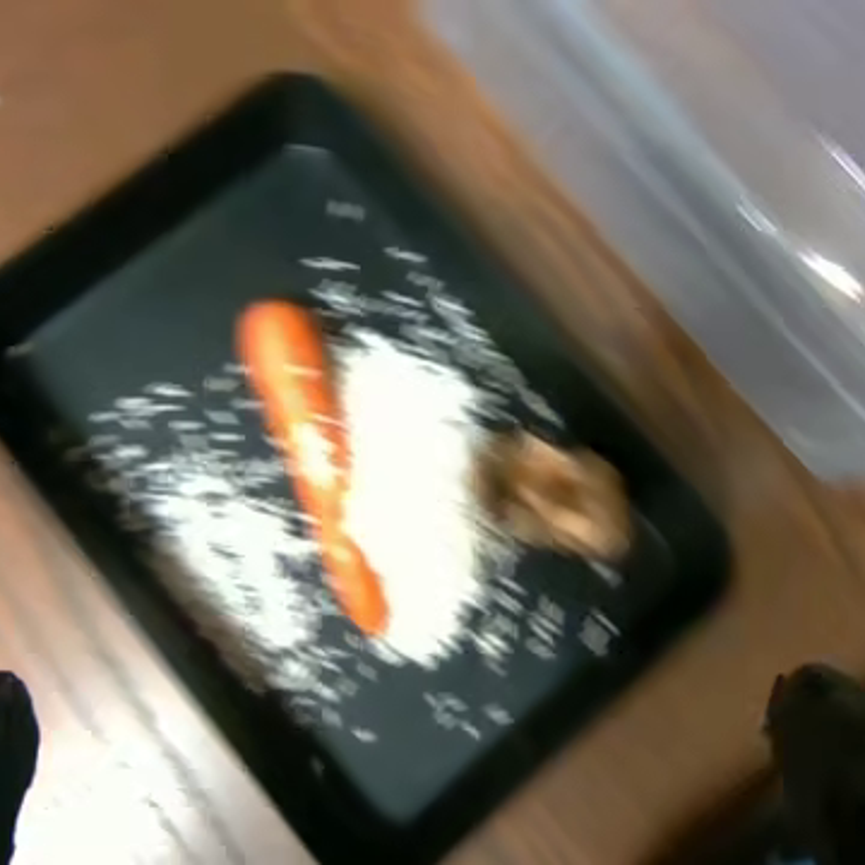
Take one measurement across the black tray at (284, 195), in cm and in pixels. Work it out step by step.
Physical size ≈ 28.0 cm
Edge pixels: (120, 186), (558, 743)
Apparent size = sqrt((558 - 120)^2 + (743 - 186)^2) = 709 px
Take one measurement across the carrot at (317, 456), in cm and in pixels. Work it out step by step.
Physical size ≈ 13.7 cm
Edge pixels: (265, 300), (376, 633)
Apparent size = sqrt((376 - 265)^2 + (633 - 300)^2) = 351 px
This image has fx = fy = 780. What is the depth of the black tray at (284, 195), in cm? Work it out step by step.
Distance = focal length * physical size / apparent size = 780 * 28.0 / 709 = 30.8 cm
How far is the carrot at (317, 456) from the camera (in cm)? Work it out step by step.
Distance = focal length * physical size / apparent size = 780 * 13.7 / 351 = 30.4 cm
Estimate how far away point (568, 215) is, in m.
0.347
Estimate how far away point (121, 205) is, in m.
0.312
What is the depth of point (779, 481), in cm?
33.0
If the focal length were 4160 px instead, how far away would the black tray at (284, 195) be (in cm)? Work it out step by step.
Distance = focal length * physical size / apparent size = 4160 * 28.0 / 709 = 164.3 cm
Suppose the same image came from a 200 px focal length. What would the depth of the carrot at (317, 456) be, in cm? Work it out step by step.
Distance = focal length * physical size / apparent size = 200 * 13.7 / 351 = 7.8 cm
